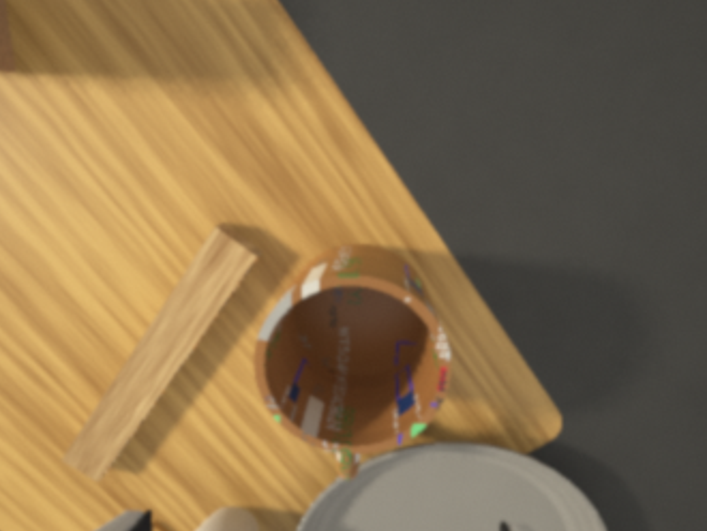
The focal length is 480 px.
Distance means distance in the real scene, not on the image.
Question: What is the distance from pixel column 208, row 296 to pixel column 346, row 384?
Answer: 82 millimeters

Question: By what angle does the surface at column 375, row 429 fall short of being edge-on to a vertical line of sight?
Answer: 1°

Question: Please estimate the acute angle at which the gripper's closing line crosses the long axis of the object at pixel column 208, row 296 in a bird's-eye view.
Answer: 53°

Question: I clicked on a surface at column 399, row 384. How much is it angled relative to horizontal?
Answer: 89°

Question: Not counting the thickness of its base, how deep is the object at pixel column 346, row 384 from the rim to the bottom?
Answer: 64 millimeters

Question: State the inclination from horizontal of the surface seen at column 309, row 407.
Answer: 89°

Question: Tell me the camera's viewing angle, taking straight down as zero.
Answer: 14°

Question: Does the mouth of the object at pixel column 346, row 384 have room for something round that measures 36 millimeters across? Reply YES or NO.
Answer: YES

